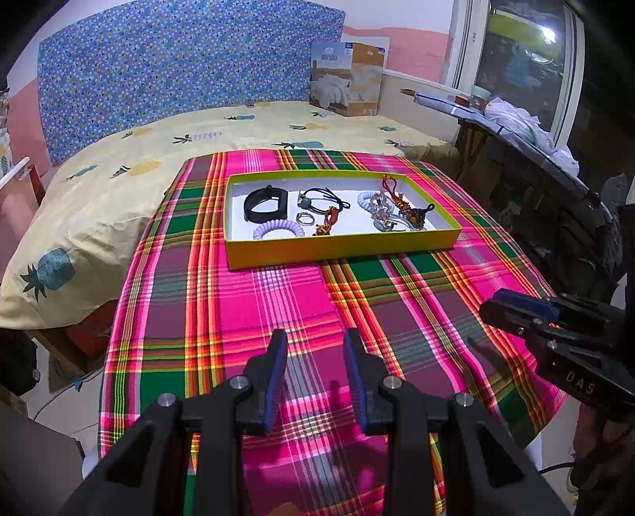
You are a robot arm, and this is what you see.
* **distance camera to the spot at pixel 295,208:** 11.9 inches.
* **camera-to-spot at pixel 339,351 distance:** 7.0 inches.
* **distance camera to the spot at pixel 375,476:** 4.3 inches.
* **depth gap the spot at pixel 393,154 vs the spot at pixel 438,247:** 20.2 inches.
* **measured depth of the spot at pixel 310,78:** 51.0 inches.
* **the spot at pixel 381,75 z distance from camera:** 46.5 inches.
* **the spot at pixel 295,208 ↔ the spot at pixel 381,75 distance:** 62.3 inches.
